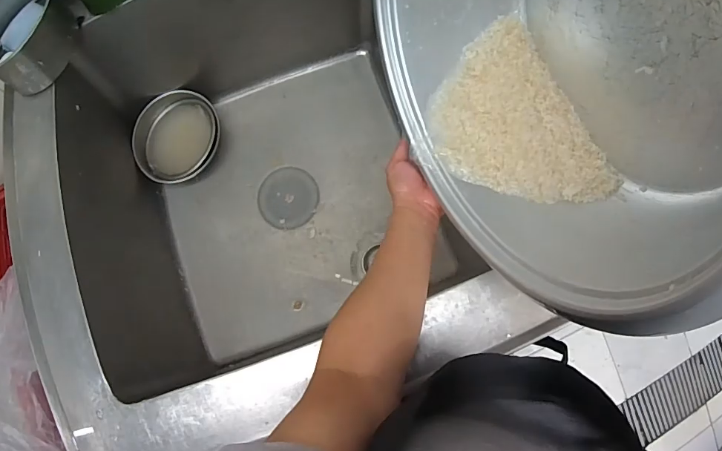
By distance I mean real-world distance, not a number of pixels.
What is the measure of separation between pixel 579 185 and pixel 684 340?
126.6 centimetres

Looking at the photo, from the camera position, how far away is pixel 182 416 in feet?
1.492

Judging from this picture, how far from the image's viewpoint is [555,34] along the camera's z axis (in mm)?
436

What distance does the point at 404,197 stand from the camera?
0.494 m

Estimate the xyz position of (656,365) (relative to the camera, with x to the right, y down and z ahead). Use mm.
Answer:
(959, 489, 1239)

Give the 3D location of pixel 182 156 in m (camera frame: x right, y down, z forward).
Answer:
(-0.340, -0.124, 0.806)

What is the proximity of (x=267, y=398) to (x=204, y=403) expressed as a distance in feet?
0.245

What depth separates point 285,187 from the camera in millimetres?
867

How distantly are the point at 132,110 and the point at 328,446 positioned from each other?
2.433 feet

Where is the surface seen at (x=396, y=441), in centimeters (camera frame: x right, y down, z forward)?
(1.5, 12.0, 23.4)

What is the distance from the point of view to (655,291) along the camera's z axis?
0.806 ft

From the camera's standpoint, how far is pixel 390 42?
1.526 ft

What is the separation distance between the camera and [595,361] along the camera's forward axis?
124.8cm

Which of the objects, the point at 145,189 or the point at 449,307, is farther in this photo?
the point at 145,189

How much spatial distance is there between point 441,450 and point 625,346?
1.340 metres

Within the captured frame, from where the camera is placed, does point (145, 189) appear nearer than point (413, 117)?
No

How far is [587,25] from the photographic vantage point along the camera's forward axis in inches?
15.02

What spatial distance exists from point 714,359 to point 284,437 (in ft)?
5.411

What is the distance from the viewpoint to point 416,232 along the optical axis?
0.458 meters

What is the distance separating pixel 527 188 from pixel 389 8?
0.243 meters
